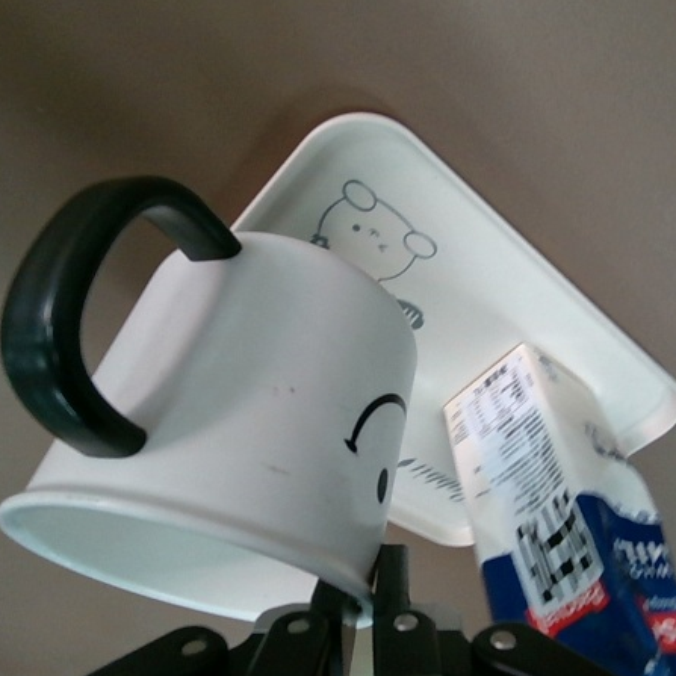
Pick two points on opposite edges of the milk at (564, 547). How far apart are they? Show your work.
Real size ~ 9.4 cm
Edges: (484, 579), (657, 511)
Apparent size = sqrt((657 - 484)**2 + (579 - 511)**2) = 186 px
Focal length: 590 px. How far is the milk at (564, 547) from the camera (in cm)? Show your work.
Depth = focal length * real size / apparent size = 590 * 9.4 / 186 = 29.8 cm
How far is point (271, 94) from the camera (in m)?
0.250
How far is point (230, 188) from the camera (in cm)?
27.5
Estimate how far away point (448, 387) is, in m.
0.371
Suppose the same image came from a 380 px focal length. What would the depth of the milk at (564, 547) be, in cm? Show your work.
Depth = focal length * real size / apparent size = 380 * 9.4 / 186 = 19.2 cm
